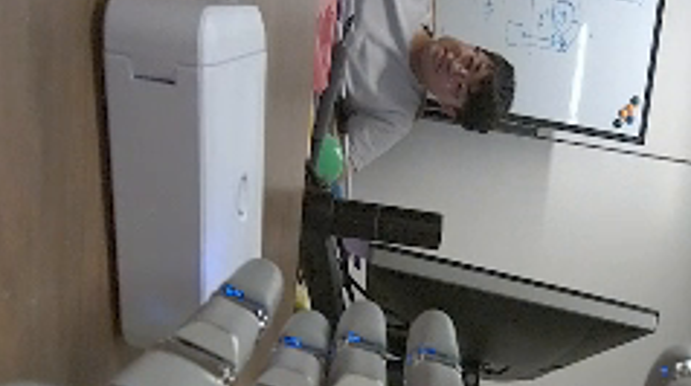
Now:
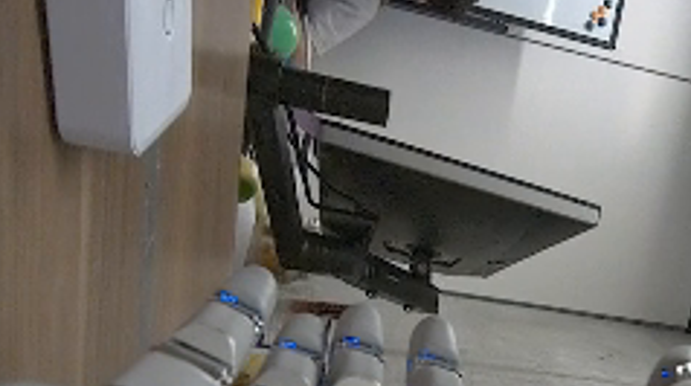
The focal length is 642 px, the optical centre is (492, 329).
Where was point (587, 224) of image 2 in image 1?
[646, 330]
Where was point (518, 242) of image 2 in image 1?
[572, 349]
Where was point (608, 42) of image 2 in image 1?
[637, 137]
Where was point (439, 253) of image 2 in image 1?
[487, 363]
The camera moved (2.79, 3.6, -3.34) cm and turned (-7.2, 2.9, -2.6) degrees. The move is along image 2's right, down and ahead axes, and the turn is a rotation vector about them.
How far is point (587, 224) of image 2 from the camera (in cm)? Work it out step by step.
Same point in image 1: (646, 330)
Lens distortion: small, but non-square pixels can throw off triangulation
Estimated depth ≈ 85.5 cm
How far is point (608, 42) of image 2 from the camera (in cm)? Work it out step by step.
Same point in image 1: (637, 137)
Lens distortion: small, but non-square pixels can throw off triangulation
Estimated depth ≈ 205.2 cm
